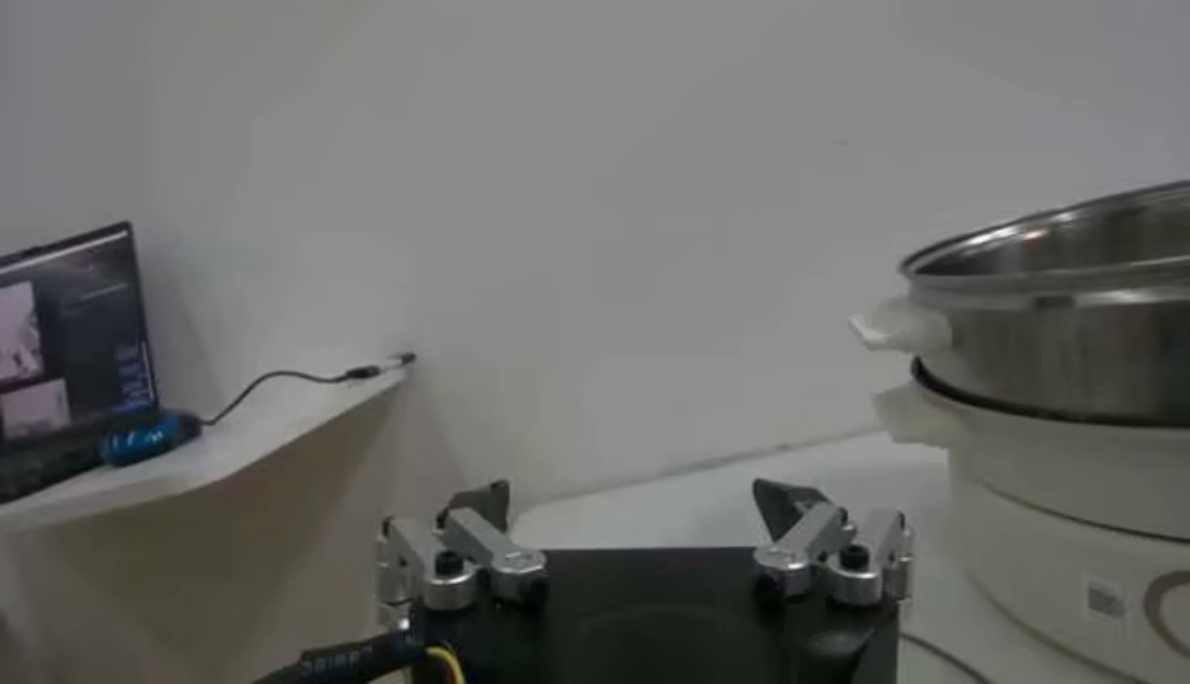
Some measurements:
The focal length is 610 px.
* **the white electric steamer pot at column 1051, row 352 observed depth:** 11 inches
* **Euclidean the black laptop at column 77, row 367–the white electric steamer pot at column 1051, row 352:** 39 inches
